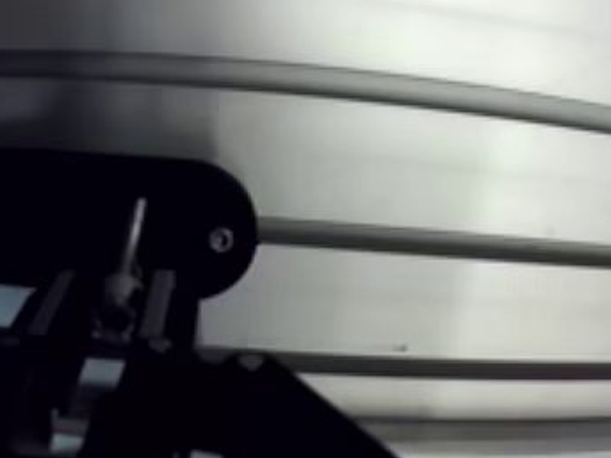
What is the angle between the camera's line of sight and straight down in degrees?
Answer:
23
